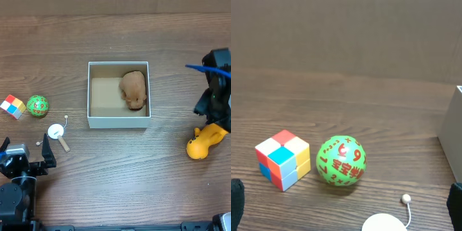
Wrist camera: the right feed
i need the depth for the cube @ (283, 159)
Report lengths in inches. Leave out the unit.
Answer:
9.8
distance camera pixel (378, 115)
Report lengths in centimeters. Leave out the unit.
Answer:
43.0
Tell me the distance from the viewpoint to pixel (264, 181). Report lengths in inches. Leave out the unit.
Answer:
11.0
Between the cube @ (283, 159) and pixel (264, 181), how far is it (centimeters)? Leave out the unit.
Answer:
6.1
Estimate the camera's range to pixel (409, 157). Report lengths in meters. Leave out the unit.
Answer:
0.333
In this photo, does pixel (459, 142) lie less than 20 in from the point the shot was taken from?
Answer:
yes
